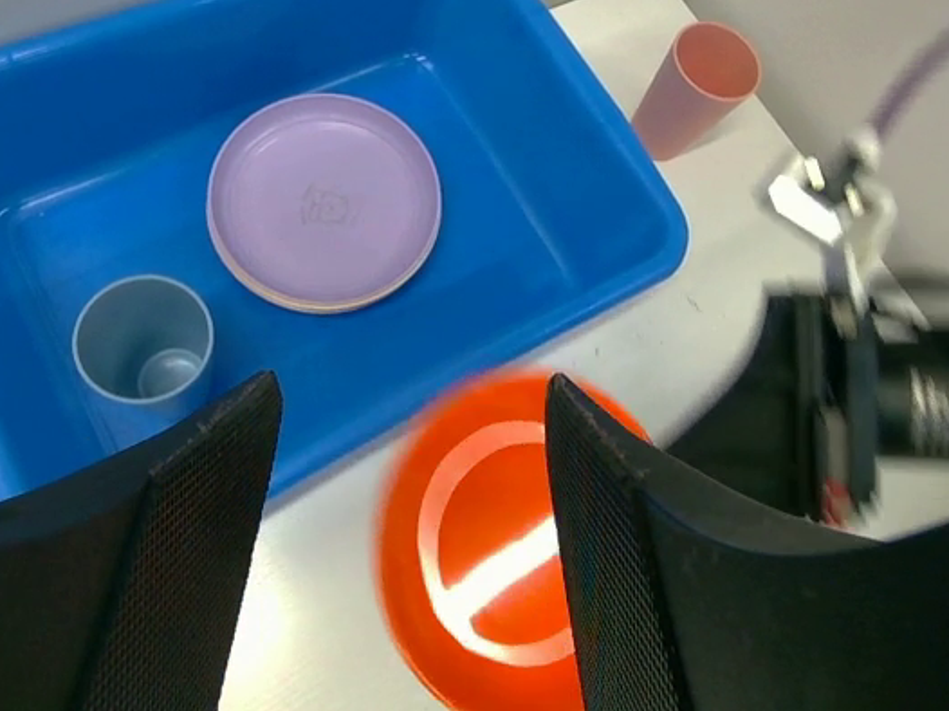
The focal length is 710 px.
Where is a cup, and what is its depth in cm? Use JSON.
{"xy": [711, 69], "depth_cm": 68.3}
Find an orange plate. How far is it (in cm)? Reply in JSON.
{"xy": [482, 634], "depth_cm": 30.7}
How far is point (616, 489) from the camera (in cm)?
8.8
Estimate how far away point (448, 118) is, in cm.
71.8
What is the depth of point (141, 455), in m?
0.10
